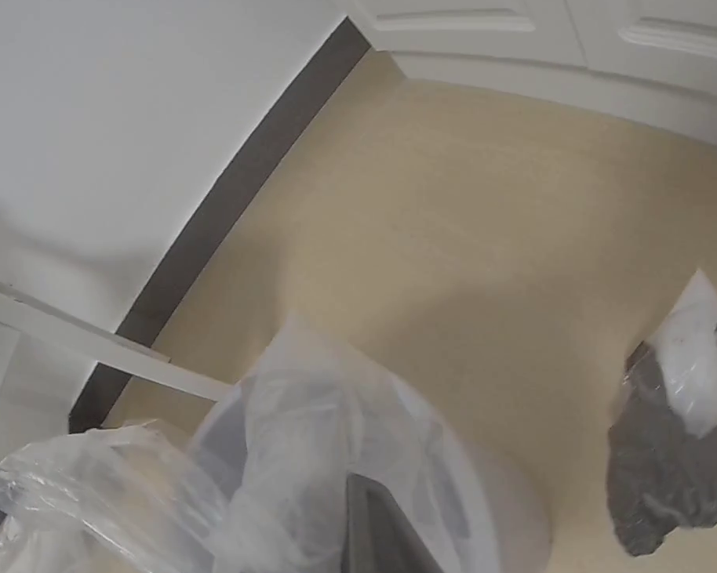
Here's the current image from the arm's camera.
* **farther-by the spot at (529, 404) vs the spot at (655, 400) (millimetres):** 122
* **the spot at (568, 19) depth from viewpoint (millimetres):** 326
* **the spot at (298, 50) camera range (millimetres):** 767
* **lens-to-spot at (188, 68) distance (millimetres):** 669
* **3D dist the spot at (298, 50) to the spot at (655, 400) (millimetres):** 846
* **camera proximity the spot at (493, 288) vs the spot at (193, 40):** spot at (493, 288)
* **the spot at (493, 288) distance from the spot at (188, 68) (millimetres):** 668
